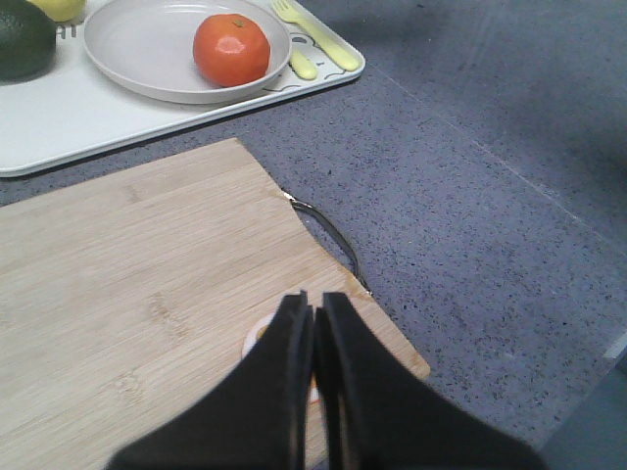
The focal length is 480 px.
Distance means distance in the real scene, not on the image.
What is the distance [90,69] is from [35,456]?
1.138ft

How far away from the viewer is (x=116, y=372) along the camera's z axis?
259 mm

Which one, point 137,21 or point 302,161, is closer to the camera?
point 302,161

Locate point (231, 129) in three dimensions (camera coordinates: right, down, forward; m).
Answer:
(-0.074, -0.075, 0.432)

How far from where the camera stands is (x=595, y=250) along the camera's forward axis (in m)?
0.392

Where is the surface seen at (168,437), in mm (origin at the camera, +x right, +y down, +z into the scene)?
(-19, 29, 62)

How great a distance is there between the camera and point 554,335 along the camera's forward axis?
33.2cm

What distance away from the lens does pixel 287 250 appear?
32.8 cm

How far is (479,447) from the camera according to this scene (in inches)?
2.39

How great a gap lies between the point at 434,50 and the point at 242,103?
0.276 meters

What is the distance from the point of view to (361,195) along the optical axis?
398 millimetres

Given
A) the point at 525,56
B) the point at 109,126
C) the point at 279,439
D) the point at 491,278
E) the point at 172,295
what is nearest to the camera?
the point at 279,439

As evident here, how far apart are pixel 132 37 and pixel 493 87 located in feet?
1.290

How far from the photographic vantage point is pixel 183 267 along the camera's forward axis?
1.012 ft

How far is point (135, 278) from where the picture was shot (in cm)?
29.8

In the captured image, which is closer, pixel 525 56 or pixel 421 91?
pixel 421 91

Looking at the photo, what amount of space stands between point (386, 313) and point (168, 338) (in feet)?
0.461

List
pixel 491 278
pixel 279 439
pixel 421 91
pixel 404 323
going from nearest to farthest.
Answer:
pixel 279 439, pixel 404 323, pixel 491 278, pixel 421 91

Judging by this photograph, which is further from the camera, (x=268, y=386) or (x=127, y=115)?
(x=127, y=115)

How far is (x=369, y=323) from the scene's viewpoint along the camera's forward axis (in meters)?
0.298

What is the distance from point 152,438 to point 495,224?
37.4 cm

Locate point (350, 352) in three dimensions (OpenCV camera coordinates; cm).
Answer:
(0.7, 2.6, 9.0)

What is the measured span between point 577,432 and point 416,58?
1.371ft
